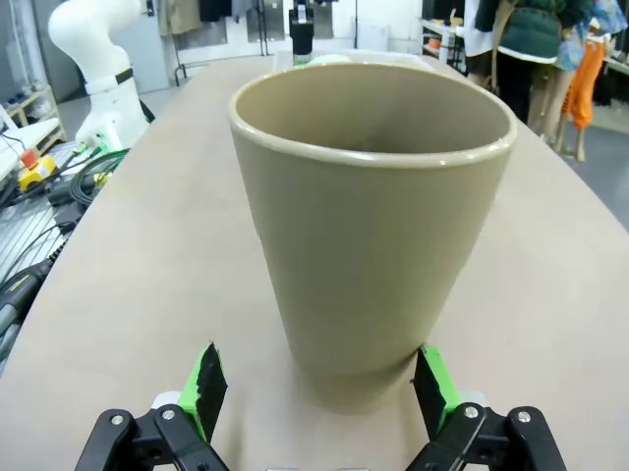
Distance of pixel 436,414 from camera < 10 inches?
yes
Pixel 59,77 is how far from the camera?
133.2 inches
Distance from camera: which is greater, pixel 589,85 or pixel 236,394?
pixel 589,85
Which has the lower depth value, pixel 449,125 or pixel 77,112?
pixel 449,125
